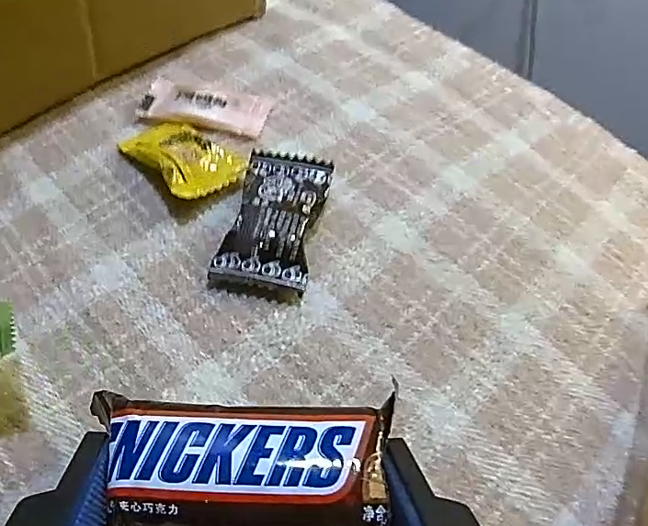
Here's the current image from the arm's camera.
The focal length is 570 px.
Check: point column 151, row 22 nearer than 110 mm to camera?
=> no
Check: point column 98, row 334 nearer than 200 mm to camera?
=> yes
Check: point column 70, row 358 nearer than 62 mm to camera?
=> no
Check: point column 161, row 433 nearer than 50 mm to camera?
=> no
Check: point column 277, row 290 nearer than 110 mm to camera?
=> no
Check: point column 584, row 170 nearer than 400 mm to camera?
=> yes
